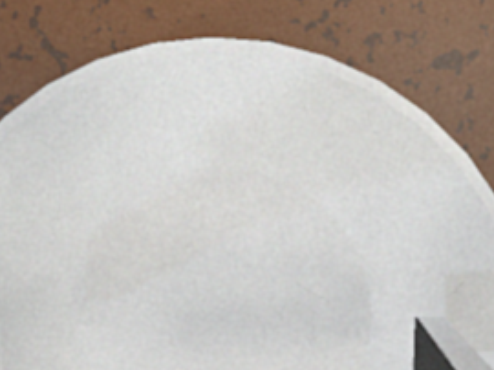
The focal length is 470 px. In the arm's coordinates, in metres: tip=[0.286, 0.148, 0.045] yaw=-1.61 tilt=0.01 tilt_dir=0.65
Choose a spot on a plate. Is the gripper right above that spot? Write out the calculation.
Plate: at (216, 272)
Going straight down, the gripper lands at: (210, 311)
Offset right in the picture ≈ 0.002 m
Offset up in the picture ≈ 0.012 m
Picture right, in the arm's axes = (cos(yaw), sin(yaw)) = (cos(-1.61), sin(-1.61)) = (-0.039, -0.999)
Picture up, in the arm's axes = (-sin(yaw), cos(yaw)) = (0.999, -0.039)
Move = offset right × picture right + offset up × picture up = 0.002 × (-0.039, -0.999) + 0.012 × (0.999, -0.039) = (0.012, -0.002) m
New position = tip + move = (0.286, 0.148) + (0.012, -0.002) = (0.298, 0.146) m
Distance to move = √(0.012² + (-0.002)²) = 0.012 m
Lined up (within 0.02 m)? 0.012 < 0.02, so yes
